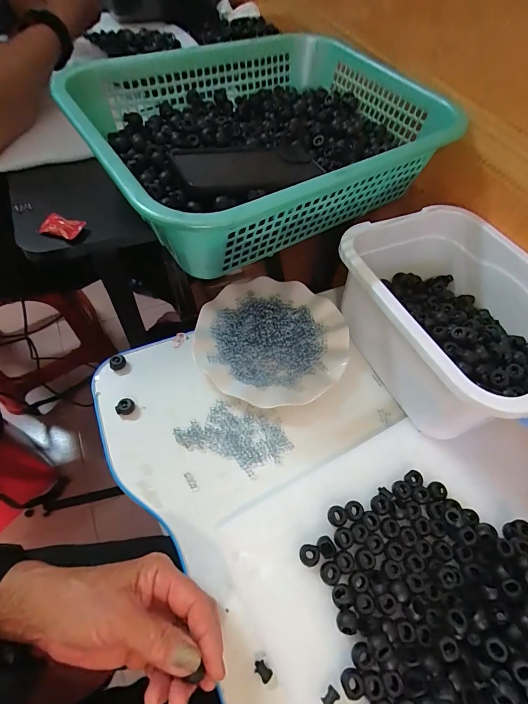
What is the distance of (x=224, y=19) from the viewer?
71.4 cm

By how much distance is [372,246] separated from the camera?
1.378 ft

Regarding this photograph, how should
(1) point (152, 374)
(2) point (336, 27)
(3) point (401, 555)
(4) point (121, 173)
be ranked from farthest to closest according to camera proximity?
(2) point (336, 27)
(1) point (152, 374)
(3) point (401, 555)
(4) point (121, 173)

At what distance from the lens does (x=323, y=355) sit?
427 millimetres

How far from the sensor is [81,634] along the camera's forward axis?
0.235 metres

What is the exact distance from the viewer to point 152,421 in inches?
14.99

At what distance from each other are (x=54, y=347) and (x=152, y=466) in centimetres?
116.7

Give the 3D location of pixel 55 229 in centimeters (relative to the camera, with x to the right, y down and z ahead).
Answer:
(-22.1, -13.1, 37.2)

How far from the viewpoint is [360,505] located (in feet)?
1.092

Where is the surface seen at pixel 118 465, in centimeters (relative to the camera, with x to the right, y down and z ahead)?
(-14.5, 11.3, 34.9)

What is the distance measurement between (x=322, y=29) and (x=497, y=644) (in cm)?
114.3

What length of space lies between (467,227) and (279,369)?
0.286 m

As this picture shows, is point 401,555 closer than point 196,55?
Yes

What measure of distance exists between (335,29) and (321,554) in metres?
1.142

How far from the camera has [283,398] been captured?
38.8cm

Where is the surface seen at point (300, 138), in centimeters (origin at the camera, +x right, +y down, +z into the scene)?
(4.5, -26.2, 42.9)

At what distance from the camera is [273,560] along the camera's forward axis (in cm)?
30.9

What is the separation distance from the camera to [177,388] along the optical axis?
400mm

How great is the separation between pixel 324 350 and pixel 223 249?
0.602ft

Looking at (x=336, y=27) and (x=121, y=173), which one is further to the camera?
(x=336, y=27)

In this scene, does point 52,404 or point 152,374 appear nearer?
point 152,374

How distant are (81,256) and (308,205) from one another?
261 mm

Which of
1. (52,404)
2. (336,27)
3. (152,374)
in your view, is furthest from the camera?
(52,404)
